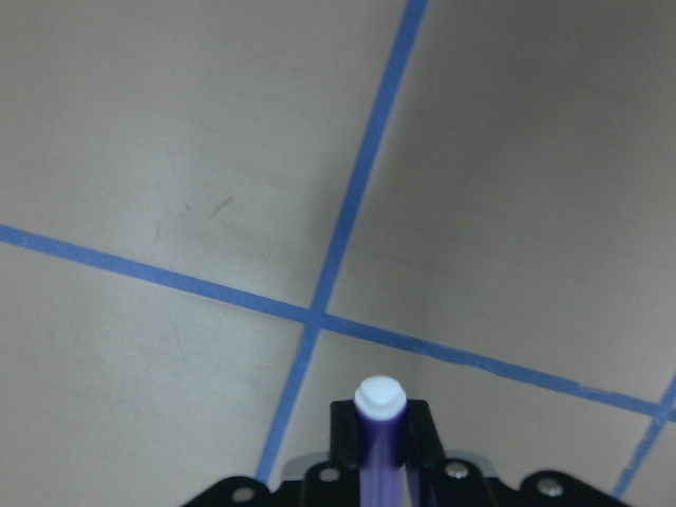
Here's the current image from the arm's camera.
The distance from the camera to pixel (x=20, y=175) is 26.7 cm.
From pixel (x=337, y=116) to pixel (x=153, y=396) it is 20.5 cm.
Measured from the camera, the closer of pixel (x=153, y=396) and pixel (x=481, y=98) is pixel (x=481, y=98).
The distance between the camera and pixel (x=337, y=116) comes out to 26.4 cm.
The camera is separated from pixel (x=653, y=352) by 31.2 cm.
Pixel (x=2, y=293) has a depth from the camera of 28.5 cm.
